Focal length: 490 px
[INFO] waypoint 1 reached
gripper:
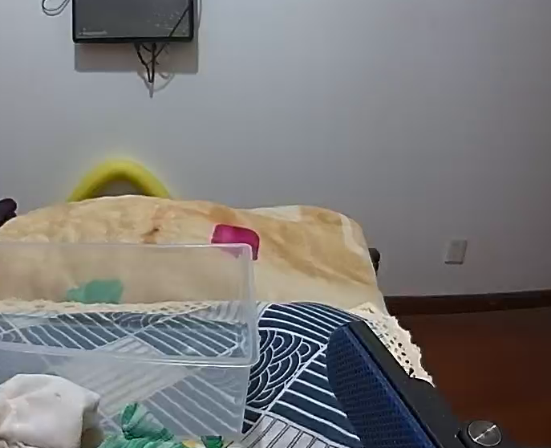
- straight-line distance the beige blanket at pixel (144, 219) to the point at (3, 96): 1.01m.
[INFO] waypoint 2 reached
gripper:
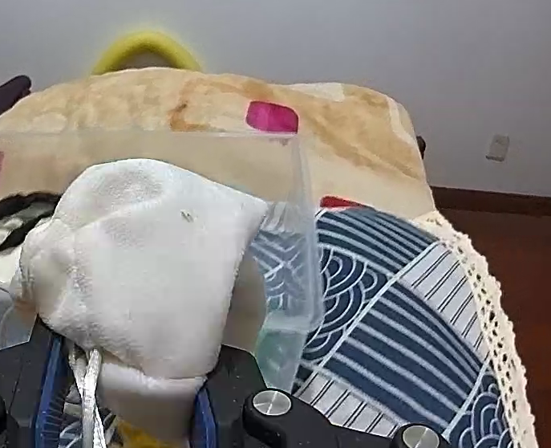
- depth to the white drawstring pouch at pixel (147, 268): 0.09m.
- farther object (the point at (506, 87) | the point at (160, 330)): The point at (506, 87).
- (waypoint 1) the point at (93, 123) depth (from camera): 1.55m.
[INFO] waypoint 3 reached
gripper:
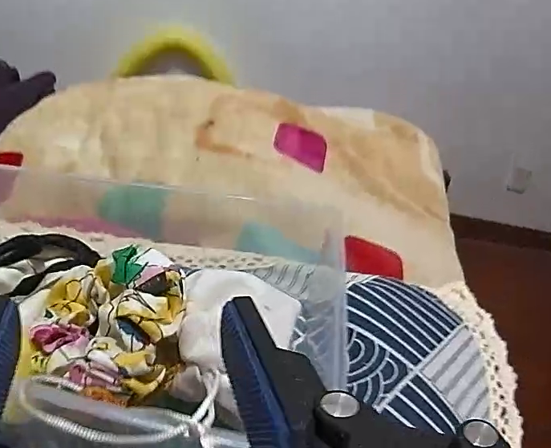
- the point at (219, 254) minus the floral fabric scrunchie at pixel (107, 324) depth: 0.11m.
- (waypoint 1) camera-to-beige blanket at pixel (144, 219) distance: 0.88m.
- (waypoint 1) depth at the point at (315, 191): 1.72m.
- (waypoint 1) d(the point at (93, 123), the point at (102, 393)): 1.46m.
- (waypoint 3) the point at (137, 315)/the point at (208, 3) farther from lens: The point at (208, 3).
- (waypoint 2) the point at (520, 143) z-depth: 1.70m.
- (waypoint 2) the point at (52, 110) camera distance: 0.73m.
